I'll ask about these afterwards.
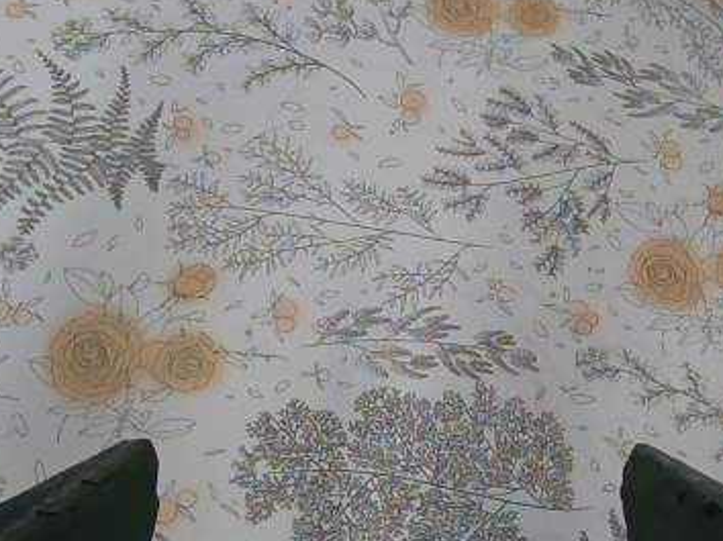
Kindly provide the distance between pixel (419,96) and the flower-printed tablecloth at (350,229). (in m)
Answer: 0.084 meters
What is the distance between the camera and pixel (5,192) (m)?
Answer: 0.390 meters
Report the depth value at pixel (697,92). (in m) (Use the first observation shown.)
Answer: 0.438 meters
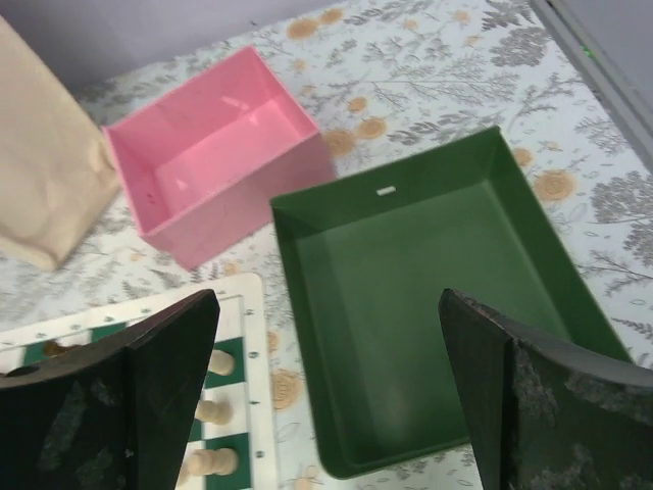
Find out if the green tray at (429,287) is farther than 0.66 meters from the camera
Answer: No
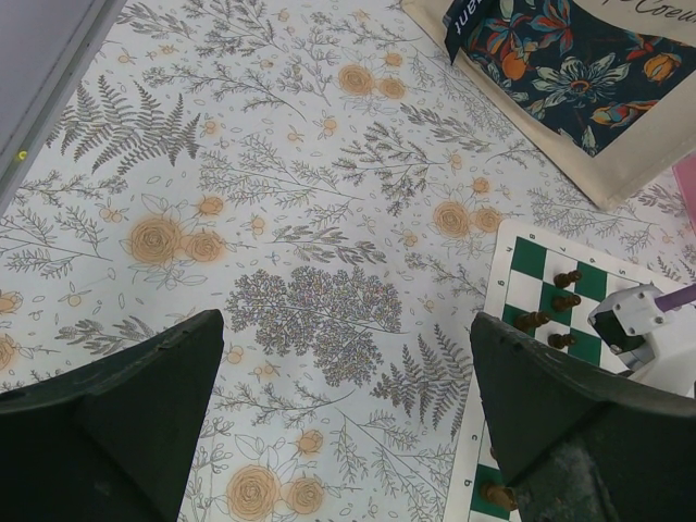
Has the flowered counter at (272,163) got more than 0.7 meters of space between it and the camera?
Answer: No
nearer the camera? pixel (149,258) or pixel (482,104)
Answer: Pixel (149,258)
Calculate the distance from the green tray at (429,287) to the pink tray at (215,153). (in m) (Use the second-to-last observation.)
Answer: 0.269 meters
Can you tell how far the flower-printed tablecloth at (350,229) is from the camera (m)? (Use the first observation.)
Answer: 0.395 meters
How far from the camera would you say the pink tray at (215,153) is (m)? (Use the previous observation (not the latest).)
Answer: 0.432 meters
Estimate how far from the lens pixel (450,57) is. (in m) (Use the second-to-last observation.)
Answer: 0.427 meters
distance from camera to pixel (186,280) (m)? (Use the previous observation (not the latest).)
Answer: 0.373 meters
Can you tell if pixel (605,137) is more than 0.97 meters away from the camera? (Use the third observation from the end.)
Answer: No
